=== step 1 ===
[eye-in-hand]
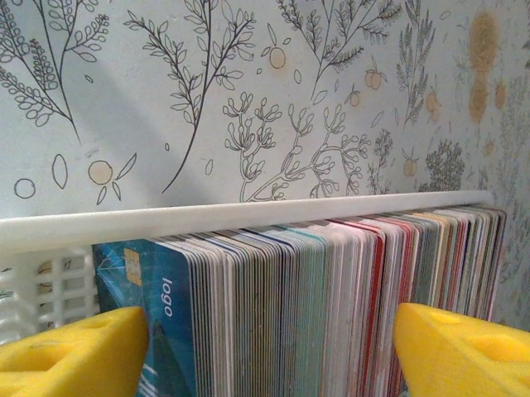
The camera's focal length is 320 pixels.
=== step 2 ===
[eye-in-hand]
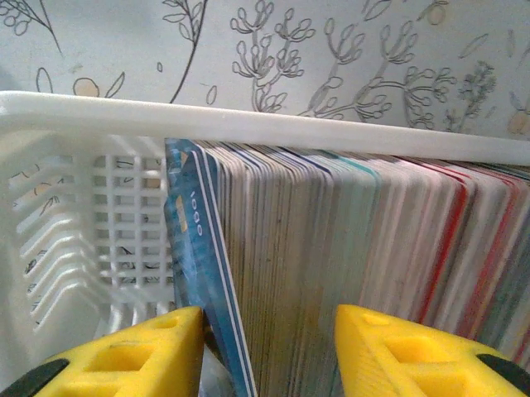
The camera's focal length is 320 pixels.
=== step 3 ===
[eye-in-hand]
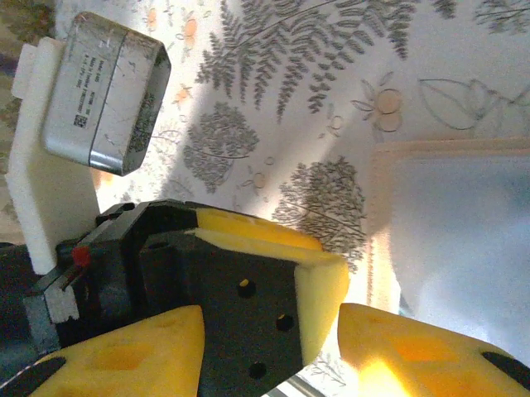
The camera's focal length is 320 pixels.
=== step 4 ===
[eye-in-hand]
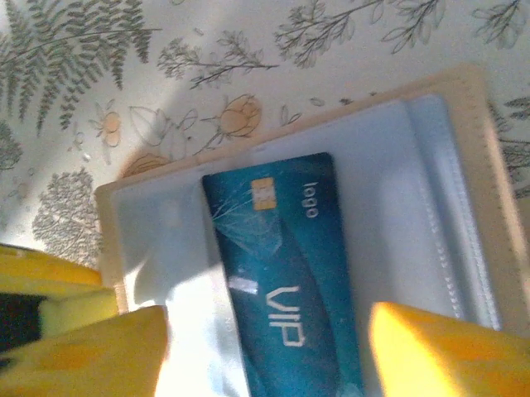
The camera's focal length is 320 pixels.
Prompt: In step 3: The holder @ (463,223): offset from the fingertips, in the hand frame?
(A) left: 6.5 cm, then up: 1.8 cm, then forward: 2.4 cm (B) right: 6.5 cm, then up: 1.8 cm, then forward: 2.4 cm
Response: (B)

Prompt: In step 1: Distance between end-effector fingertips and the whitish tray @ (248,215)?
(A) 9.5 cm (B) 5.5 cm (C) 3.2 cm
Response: (C)

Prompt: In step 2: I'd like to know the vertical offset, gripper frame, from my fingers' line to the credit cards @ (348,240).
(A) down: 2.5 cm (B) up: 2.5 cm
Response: (B)

